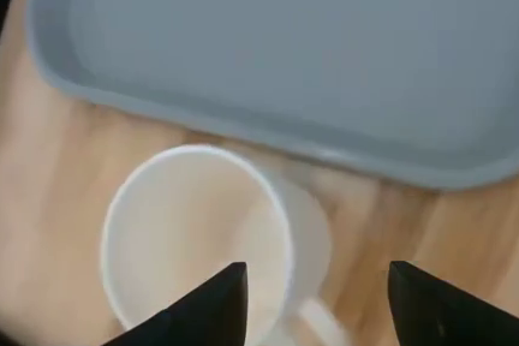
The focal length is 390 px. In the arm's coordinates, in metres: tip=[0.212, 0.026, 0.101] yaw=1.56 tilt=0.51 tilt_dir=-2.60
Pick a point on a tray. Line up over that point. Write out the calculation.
Tray: pixel (425, 88)
Going straight down, the gripper lands at: (362, 261)
Gap right in the picture ≈ 0.036 m
Gap up in the picture ≈ 0.091 m
Picture right, in the arm's axes = (cos(yaw), sin(yaw)) = (cos(1.56), sin(1.56)) = (0.011, 1.000)
Picture up, in the arm's axes = (-sin(yaw), cos(yaw)) = (-1.000, 0.011)
Move = gap right × picture right + gap up × picture up = 0.036 × (0.011, 1.000) + 0.091 × (-1.000, 0.011) = (-0.091, 0.037) m
New position = tip + move = (0.212, 0.026) + (-0.091, 0.037) = (0.121, 0.063) m
Distance to move = √((-0.091)² + 0.037²) = 0.098 m
Lined up before the move (within 0.02 m)? 0.098 ≥ 0.02, so no
